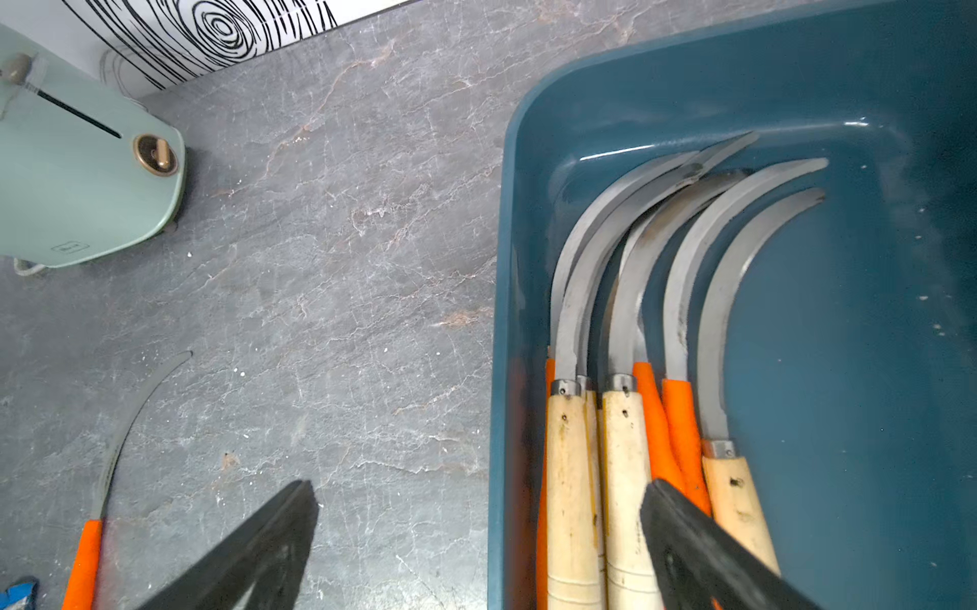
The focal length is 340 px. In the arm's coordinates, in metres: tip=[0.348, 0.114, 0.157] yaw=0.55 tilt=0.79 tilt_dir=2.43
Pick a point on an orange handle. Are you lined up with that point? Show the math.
Orange handle: pixel (677, 390)
Going straight down, the gripper lands at: (540, 451)
Offset right in the picture ≈ 0.079 m
Offset up in the picture ≈ 0.034 m
Picture right, in the arm's axes = (cos(yaw), sin(yaw)) = (cos(0.55), sin(0.55)) = (0.853, 0.523)
Picture up, in the arm's axes = (-sin(yaw), cos(yaw)) = (-0.523, 0.853)
Move = offset right × picture right + offset up × picture up = 0.079 × (0.853, 0.523) + 0.034 × (-0.523, 0.853) = (0.050, 0.070) m
Goal = tip + move = (0.348, 0.114) + (0.050, 0.070) = (0.398, 0.184) m
Distance to move = √(0.050² + 0.070²) = 0.086 m
Lined up (within 0.02 m)? 0.086 ≥ 0.02, so no
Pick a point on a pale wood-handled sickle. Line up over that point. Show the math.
Pale wood-handled sickle: pixel (734, 496)
Going straight down, the gripper lands at: (540, 451)
Offset right in the picture ≈ 0.098 m
Offset up in the picture ≈ -0.016 m
Picture right, in the arm's axes = (cos(yaw), sin(yaw)) = (cos(0.55), sin(0.55)) = (0.853, 0.523)
Picture up, in the arm's axes = (-sin(yaw), cos(yaw)) = (-0.523, 0.853)
Move = offset right × picture right + offset up × picture up = 0.098 × (0.853, 0.523) + (-0.016) × (-0.523, 0.853) = (0.092, 0.038) m
Goal = tip + move = (0.348, 0.114) + (0.092, 0.038) = (0.440, 0.152) m
Distance to move = √(0.092² + 0.038²) = 0.100 m
Lined up before moving (within 0.02 m)? 0.100 ≥ 0.02, so no
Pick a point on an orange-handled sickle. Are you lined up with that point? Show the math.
Orange-handled sickle: pixel (86, 566)
Going straight down, the gripper lands at: (540, 451)
Offset right in the picture ≈ -0.413 m
Offset up in the picture ≈ -0.109 m
Picture right, in the arm's axes = (cos(yaw), sin(yaw)) = (cos(0.55), sin(0.55)) = (0.853, 0.523)
Picture up, in the arm's axes = (-sin(yaw), cos(yaw)) = (-0.523, 0.853)
Move = offset right × picture right + offset up × picture up = -0.413 × (0.853, 0.523) + (-0.109) × (-0.523, 0.853) = (-0.295, -0.309) m
Goal = tip + move = (0.348, 0.114) + (-0.295, -0.309) = (0.053, -0.195) m
Distance to move = √((-0.295)² + (-0.309)²) = 0.427 m
Lined up (within 0.02 m)? 0.427 ≥ 0.02, so no
